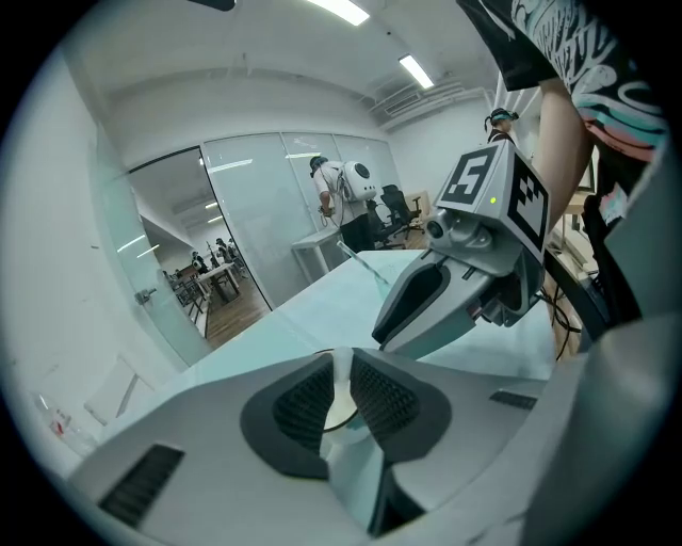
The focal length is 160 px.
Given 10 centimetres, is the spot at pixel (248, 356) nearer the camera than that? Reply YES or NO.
NO
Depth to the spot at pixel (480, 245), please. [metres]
~0.089 metres
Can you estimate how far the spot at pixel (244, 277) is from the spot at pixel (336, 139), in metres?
~3.758 metres
